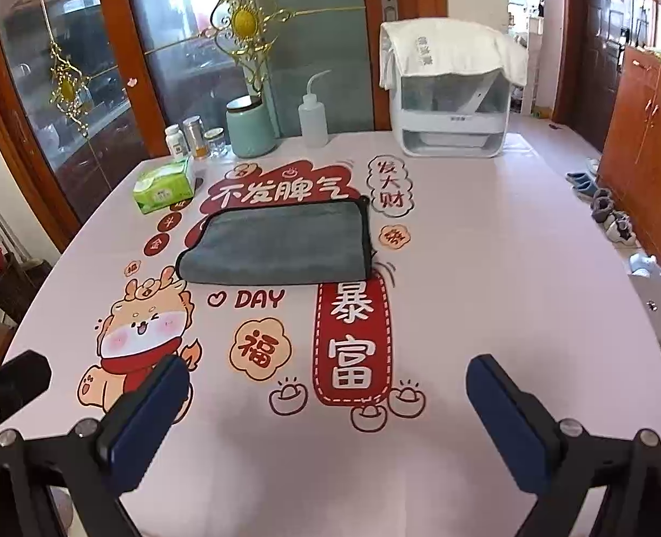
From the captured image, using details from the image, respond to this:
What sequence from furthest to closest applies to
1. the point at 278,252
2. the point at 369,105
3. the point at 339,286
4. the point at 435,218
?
the point at 369,105
the point at 435,218
the point at 278,252
the point at 339,286

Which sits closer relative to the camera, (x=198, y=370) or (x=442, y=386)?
(x=442, y=386)

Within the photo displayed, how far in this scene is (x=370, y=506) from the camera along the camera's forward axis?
0.852 ft

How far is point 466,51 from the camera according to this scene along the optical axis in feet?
1.577

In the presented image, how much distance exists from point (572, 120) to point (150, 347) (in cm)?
361.3

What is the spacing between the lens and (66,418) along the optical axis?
12.95 inches

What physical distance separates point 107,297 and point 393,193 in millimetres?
555

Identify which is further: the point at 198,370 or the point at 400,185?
the point at 400,185

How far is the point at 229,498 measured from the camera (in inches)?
10.68

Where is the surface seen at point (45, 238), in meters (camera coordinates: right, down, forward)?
(-1.368, -0.134, 1.142)

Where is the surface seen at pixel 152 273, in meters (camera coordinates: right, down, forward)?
(-0.309, 0.011, 0.516)

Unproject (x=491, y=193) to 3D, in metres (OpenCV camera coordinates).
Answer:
(0.309, -0.142, 0.571)

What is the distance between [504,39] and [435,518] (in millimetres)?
767

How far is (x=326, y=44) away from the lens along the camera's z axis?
668 mm

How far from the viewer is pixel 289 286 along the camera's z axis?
466 mm

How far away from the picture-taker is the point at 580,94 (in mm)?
2117

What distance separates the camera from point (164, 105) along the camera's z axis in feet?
2.557

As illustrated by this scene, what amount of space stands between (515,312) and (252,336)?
0.349 meters

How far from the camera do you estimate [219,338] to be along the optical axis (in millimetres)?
415

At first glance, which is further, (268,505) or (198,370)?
(198,370)

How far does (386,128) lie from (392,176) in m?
0.257

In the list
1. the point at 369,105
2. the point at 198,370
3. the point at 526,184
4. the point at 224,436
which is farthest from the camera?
the point at 369,105

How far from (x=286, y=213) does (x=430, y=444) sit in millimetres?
433
